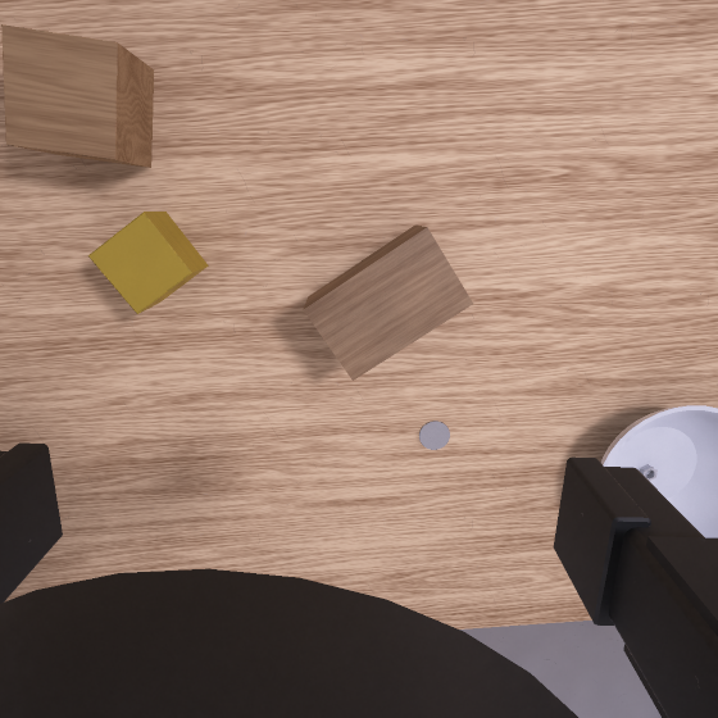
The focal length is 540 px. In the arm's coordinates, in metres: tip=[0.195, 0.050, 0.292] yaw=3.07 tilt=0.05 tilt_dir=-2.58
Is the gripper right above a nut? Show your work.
Nut: pixel (651, 472)
Spot straight below the gripper: (328, 317)
Gap right in the picture ≈ 0.228 m
Gap up in the picture ≈ -0.115 m
Picture right, in the arm's axes = (cos(yaw), sin(yaw)) = (cos(3.07), sin(3.07)) = (-0.997, 0.072)
Picture up, in the arm's axes = (-sin(yaw), cos(yaw)) = (-0.072, -0.997)
Move = gap right · picture right + gap up · picture up = 0.228 · (-0.997, 0.072) + (-0.115) · (-0.072, -0.997) = (-0.219, 0.131) m
Goal = tip + move = (0.195, 0.050) + (-0.219, 0.131) = (-0.024, 0.181) m
Length of the move = √((-0.219)² + 0.131²) = 0.255 m
Lined up (within 0.02 m)? 0.255 ≥ 0.02, so no
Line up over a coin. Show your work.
Coin: pixel (434, 435)
Spot straight below the gripper: (328, 317)
Gap right in the picture ≈ 0.073 m
Gap up in the picture ≈ -0.090 m
Picture right, in the arm's axes = (cos(yaw), sin(yaw)) = (cos(3.07), sin(3.07)) = (-0.997, 0.072)
Picture up, in the arm's axes = (-sin(yaw), cos(yaw)) = (-0.072, -0.997)
Move = gap right · picture right + gap up · picture up = 0.073 · (-0.997, 0.072) + (-0.090) · (-0.072, -0.997) = (-0.066, 0.095) m
Goal = tip + move = (0.195, 0.050) + (-0.066, 0.095) = (0.129, 0.145) m
Length of the move = √((-0.066)² + 0.095²) = 0.116 m
Already lined up (within 0.02 m)? 0.116 ≥ 0.02, so no
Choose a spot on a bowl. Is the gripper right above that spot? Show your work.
Bowl: pixel (676, 459)
Spot straight below the gripper: (328, 317)
Gap right in the picture ≈ 0.245 m
Gap up in the picture ≈ -0.106 m
Picture right, in the arm's axes = (cos(yaw), sin(yaw)) = (cos(3.07), sin(3.07)) = (-0.997, 0.072)
Picture up, in the arm's axes = (-sin(yaw), cos(yaw)) = (-0.072, -0.997)
Move = gap right · picture right + gap up · picture up = 0.245 · (-0.997, 0.072) + (-0.106) · (-0.072, -0.997) = (-0.237, 0.123) m
Goal = tip + move = (0.195, 0.050) + (-0.237, 0.123) = (-0.042, 0.173) m
Length of the move = √((-0.237)² + 0.123²) = 0.267 m
Lined up (within 0.02 m)? 0.267 ≥ 0.02, so no
